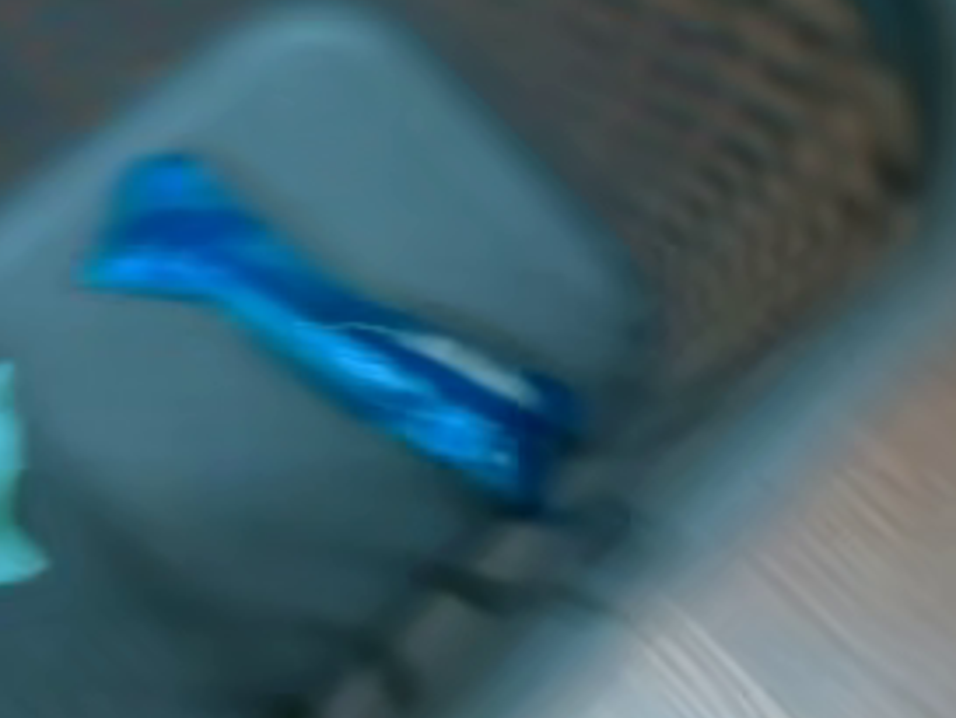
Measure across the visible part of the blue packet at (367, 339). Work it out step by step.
True size ≈ 20.1 cm
Edge pixels: (115, 206), (566, 445)
Apparent size = sqrt((566 - 115)^2 + (445 - 206)^2) = 510 px
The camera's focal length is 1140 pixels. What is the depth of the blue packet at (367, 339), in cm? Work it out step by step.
Depth = focal length * true size / apparent size = 1140 * 20.1 / 510 = 44.9 cm
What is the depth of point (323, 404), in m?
0.46
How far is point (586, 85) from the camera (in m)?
0.41
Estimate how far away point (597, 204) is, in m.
0.47
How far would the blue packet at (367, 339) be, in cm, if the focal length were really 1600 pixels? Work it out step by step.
Depth = focal length * true size / apparent size = 1600 * 20.1 / 510 = 63.1 cm
